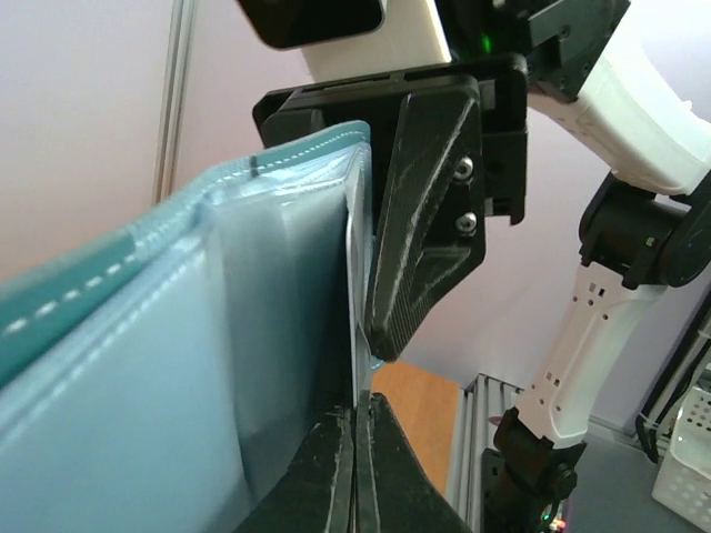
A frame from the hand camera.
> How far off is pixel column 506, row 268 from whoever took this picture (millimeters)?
756 mm.
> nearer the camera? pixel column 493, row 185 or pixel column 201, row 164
Pixel column 493, row 185.
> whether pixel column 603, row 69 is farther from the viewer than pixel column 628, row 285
Nope.
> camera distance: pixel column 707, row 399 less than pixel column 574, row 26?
Nope.
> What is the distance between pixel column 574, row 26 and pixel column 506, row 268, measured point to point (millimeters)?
586 mm.
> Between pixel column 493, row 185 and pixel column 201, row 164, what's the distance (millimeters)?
799 mm.
